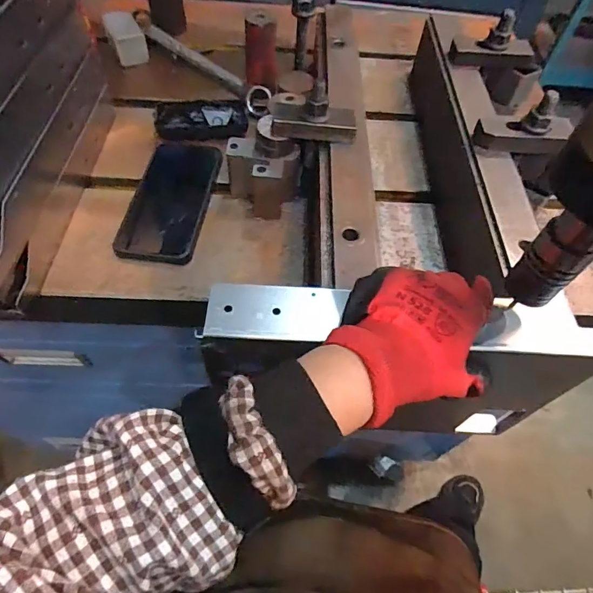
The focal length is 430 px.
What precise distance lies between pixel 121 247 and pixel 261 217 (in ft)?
0.481

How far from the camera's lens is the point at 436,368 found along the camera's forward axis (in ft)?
0.858

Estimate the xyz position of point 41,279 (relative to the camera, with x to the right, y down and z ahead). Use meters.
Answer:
(-0.244, -0.016, 0.408)

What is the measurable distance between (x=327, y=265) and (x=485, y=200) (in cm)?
16.6

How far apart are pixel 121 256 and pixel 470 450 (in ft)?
3.348

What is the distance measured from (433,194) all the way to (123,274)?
1.194ft

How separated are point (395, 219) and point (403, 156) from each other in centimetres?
10.8

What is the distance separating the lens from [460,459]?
3.581ft

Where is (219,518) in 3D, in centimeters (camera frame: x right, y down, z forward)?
(-3.9, 11.2, 21.5)

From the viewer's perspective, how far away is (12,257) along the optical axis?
0.363m

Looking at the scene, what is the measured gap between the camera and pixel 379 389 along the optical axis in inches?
9.35

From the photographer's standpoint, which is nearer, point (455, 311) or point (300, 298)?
point (455, 311)

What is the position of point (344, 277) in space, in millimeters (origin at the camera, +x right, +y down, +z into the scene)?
(37, -15, 331)

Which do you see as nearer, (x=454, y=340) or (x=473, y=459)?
(x=454, y=340)

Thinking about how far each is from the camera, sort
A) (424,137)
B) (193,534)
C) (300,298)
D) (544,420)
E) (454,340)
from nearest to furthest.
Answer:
(193,534)
(454,340)
(300,298)
(424,137)
(544,420)

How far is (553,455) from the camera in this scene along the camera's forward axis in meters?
1.122

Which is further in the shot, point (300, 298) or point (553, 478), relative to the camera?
point (553, 478)

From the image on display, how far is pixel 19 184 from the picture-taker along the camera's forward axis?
1.189ft

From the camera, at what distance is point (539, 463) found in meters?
1.116

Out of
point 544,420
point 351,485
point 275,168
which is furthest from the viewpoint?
point 544,420

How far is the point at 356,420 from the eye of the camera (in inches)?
9.38

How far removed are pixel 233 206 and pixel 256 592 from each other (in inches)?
15.95

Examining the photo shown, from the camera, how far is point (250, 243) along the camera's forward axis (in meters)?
0.449
